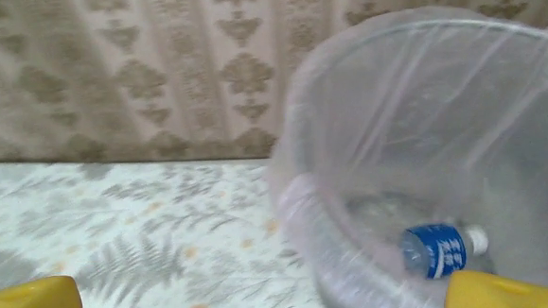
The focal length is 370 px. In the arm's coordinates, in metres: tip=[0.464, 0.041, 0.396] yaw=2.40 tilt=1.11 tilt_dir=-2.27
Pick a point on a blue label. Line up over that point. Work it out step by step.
Blue label: at (434, 250)
Spot straight below the gripper: below the image
Offset right in the image ≈ 0.170 m
Offset up in the image ≈ 0.136 m
Image right, in the arm's axes = (cos(yaw), sin(yaw)) = (cos(2.40), sin(2.40)) = (-0.737, 0.675)
Image up, in the arm's axes = (-sin(yaw), cos(yaw)) = (-0.675, -0.737)
Move = offset right · image right + offset up · image up = 0.170 · (-0.737, 0.675) + 0.136 · (-0.675, -0.737) = (-0.217, 0.015) m
Target = tip + move = (0.464, 0.041) + (-0.217, 0.015) = (0.247, 0.056) m
Length of the move = √((-0.217)² + 0.015²) = 0.218 m
Lined up to begin with (within 0.02 m)? 0.218 ≥ 0.02, so no
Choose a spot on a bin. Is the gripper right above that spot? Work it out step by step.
Bin: at (332, 227)
Spot straight below the gripper: below the image
Offset right in the image ≈ 0.033 m
Offset up in the image ≈ 0.066 m
Image right, in the arm's axes = (cos(yaw), sin(yaw)) = (cos(2.40), sin(2.40)) = (-0.737, 0.675)
Image up, in the arm's axes = (-sin(yaw), cos(yaw)) = (-0.675, -0.737)
Move = offset right · image right + offset up · image up = 0.033 · (-0.737, 0.675) + 0.066 · (-0.675, -0.737) = (-0.069, -0.026) m
Target = tip + move = (0.464, 0.041) + (-0.069, -0.026) = (0.395, 0.015) m
Length of the move = √((-0.069)² + (-0.026)²) = 0.074 m
Lined up (within 0.02 m)? 0.074 ≥ 0.02, so no
